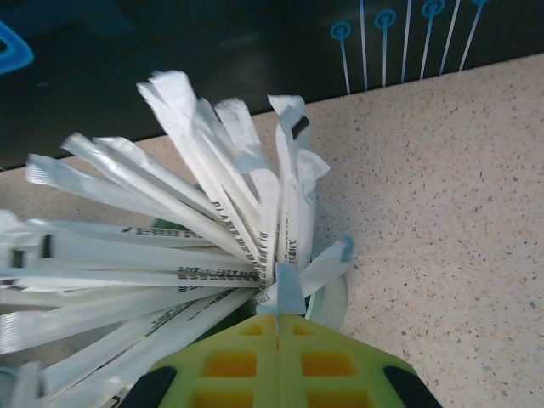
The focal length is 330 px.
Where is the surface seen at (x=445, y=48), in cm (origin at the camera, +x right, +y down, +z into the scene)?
(16.0, -14.8, 30.5)

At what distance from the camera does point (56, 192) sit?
44.1 cm

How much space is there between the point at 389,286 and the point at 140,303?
0.208 meters

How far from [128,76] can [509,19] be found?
345mm

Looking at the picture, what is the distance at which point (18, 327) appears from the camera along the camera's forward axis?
13.3 cm

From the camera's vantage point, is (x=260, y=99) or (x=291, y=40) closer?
(x=291, y=40)

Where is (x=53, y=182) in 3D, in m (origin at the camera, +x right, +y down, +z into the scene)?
(-0.096, -0.011, 0.144)

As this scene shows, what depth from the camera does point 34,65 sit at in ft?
1.005

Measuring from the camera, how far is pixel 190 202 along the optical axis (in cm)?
18.2

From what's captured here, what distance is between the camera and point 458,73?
0.331 meters

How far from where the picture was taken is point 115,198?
0.160 m

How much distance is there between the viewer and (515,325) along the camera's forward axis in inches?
10.03

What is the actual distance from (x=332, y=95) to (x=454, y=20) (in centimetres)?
12.8

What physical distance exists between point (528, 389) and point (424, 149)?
8.18 inches

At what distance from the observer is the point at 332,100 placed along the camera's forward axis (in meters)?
0.362

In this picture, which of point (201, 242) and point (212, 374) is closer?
point (212, 374)

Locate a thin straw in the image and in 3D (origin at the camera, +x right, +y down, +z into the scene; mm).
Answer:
(285, 290), at (4, 26, 106)

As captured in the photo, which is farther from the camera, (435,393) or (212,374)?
(435,393)
